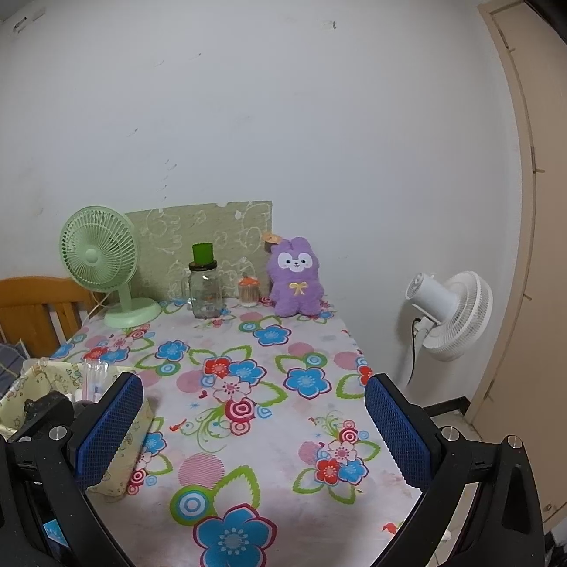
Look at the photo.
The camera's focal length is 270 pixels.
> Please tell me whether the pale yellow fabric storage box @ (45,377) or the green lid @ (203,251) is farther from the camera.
green lid
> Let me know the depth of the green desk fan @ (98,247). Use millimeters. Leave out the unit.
529
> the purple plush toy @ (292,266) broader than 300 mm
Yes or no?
no
